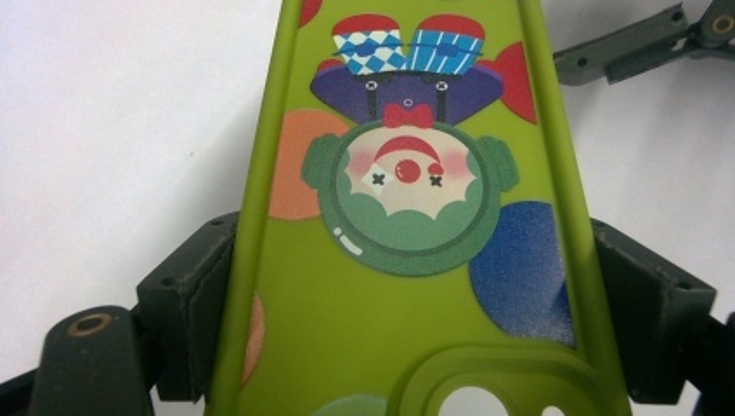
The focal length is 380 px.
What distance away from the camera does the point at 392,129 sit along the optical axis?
8.4 centimetres

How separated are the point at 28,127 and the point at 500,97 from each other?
0.675 ft

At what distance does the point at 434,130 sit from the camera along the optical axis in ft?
0.273

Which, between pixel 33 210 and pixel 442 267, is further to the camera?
pixel 33 210

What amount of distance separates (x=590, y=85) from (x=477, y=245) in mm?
176

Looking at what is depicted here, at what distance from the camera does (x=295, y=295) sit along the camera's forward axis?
70 mm

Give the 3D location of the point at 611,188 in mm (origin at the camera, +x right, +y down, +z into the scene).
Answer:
(117, -10, 179)

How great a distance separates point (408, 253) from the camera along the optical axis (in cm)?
7.2

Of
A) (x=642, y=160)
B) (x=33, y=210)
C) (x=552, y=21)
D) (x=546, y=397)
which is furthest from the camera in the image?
(x=552, y=21)

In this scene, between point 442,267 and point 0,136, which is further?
point 0,136

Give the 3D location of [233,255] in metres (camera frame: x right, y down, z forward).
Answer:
(-0.026, 0.009, 0.073)

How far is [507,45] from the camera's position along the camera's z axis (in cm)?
9.2

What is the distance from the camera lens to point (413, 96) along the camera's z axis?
87 millimetres

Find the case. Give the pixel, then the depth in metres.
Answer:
(408, 215), 0.075 metres

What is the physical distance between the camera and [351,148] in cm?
8.2

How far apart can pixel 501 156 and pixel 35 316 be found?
17.8cm

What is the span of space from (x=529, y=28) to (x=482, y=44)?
1.2cm

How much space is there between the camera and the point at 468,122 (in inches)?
3.30
